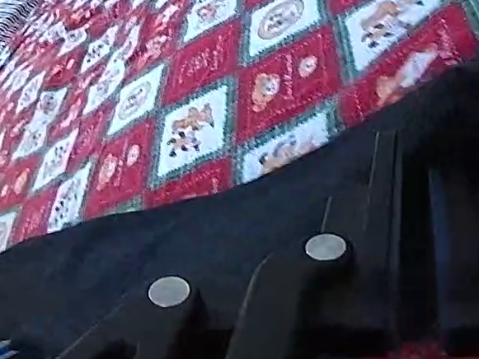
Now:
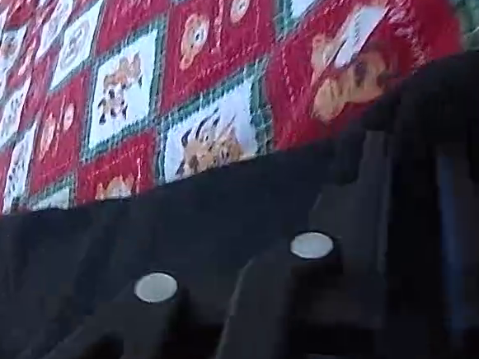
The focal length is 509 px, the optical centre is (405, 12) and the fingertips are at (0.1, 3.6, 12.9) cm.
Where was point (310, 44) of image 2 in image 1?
[375, 82]
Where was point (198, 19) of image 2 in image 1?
[267, 76]
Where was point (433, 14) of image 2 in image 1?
[470, 52]
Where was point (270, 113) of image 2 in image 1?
[345, 129]
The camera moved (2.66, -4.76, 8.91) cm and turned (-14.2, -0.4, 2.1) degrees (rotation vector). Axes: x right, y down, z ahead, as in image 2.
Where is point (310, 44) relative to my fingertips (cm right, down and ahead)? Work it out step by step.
Match in image 1: (375, 82)
Lens distortion: small
Corrected for the turn = (375, 82) rotated by (14.2, 0.4, -2.1) degrees = (379, -44)
Shift in y = -44 − 44 = -88 px
Pixels from centre = -44 − 12 = -56 px
Depth = (focal length × move down − pixels from centre × move ahead) ÷ shift = (509 × (-4.76) − (-56) × 8.91) ÷ (-88) = (-2422.84 − (-498.96)) ÷ (-88) = -1923.88 ÷ (-88) = 21.9 cm
Right of the camera = (x − centre x) × depth ÷ focal length = (310 − 405) × 21.9 ÷ 509 = -4.1 cm
Down from the camera = (y − centre y) × depth ÷ focal length = (44 − 12) × 21.9 ÷ 509 = 1.4 cm
From the fingertips = (right, down, depth) − fingertips = (-4.1, 1.4, 21.9) − (0.1, 3.6, 12.9) = (-4.2, -2.2, 9.0) cm
Between the fingers? no
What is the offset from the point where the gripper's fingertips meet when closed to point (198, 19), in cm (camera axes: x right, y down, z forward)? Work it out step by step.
Match in image 1: (267, 76)
Lens distortion: too large to triangulate
Depth ≈ 30.9 cm
Right of the camera ≈ -13.4 cm
Down from the camera ≈ 0.4 cm
From the fingertips = (right, down, depth) − fingertips = (-13.4, 0.4, 30.9) − (0.1, 3.6, 12.9) = (-13.5, -3.2, 18.0) cm
Between the fingers? no
